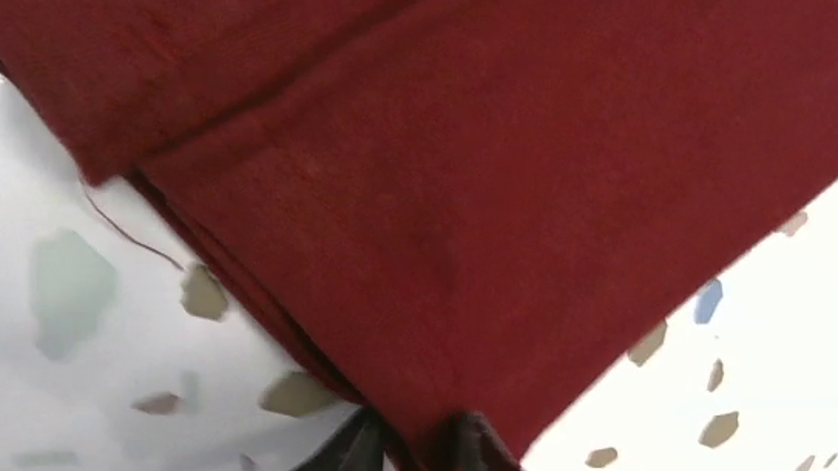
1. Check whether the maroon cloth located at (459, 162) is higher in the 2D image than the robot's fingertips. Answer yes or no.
Yes.
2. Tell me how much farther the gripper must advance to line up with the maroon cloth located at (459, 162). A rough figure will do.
Something like 0.04m.
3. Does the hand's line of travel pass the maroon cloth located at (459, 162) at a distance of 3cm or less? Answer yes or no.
no
